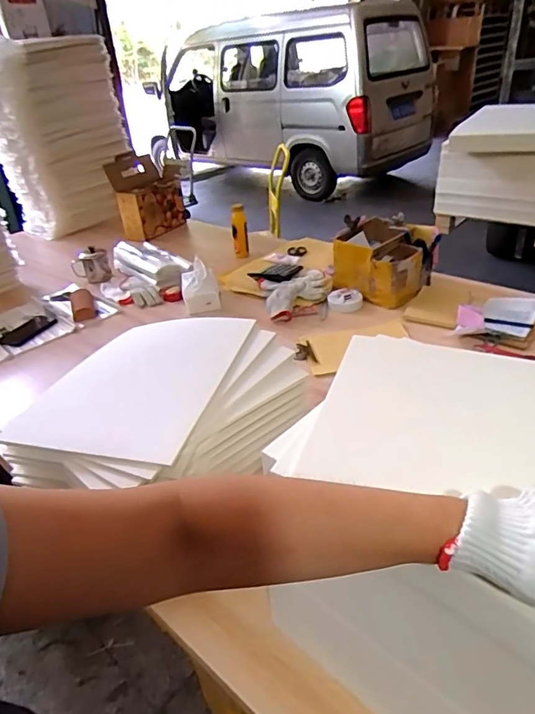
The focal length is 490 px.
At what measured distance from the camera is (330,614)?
21.06 inches

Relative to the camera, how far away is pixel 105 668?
1.44m

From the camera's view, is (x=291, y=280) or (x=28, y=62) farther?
(x=28, y=62)

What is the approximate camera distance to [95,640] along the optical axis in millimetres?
1513

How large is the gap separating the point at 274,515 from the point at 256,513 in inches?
0.48

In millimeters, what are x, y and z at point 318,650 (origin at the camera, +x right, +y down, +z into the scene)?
(60, 350, 580)

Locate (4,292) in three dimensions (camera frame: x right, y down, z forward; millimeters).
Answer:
(-894, -218, 1653)

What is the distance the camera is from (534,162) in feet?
7.06

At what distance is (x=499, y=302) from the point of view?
1255 millimetres

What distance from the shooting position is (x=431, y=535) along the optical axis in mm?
322

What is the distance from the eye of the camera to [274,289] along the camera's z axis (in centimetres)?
136.7

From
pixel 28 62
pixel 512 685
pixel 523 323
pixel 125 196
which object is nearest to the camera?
pixel 512 685

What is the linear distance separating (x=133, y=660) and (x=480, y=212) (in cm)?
237.9

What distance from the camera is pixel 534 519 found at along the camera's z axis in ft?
1.01

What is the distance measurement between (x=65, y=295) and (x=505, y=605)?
1527mm

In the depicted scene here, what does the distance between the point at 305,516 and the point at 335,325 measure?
0.98 meters

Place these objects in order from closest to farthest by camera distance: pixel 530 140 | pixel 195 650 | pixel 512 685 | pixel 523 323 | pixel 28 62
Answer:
pixel 512 685, pixel 195 650, pixel 523 323, pixel 28 62, pixel 530 140

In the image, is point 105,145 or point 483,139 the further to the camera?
point 483,139

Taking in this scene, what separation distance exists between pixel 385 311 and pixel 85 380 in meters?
0.79

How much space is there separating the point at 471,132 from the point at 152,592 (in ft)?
7.83

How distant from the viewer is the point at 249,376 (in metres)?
0.76

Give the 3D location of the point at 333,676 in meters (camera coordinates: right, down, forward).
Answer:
(0.077, 0.371, 0.564)
